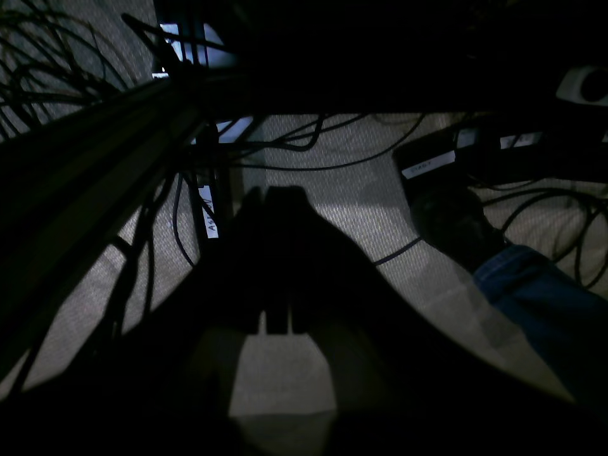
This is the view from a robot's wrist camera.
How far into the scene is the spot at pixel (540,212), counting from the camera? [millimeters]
That's 678 millimeters.

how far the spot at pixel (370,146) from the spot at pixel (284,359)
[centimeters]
Estimated: 47.6 centimeters.

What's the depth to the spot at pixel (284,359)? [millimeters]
750 millimeters, roughly.

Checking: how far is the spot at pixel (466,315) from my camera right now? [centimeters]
About 78.1 centimeters.

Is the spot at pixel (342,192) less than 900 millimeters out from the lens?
yes

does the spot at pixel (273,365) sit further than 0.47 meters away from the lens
yes

